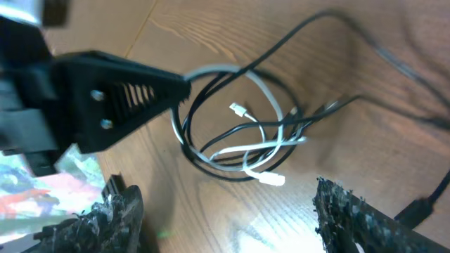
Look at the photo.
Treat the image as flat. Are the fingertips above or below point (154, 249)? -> above
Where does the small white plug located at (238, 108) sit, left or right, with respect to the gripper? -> right
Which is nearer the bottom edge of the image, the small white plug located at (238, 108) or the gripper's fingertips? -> the gripper's fingertips
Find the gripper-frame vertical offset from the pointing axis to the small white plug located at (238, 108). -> down by 2.5 in
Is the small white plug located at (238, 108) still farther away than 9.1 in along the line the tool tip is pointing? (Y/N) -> Y
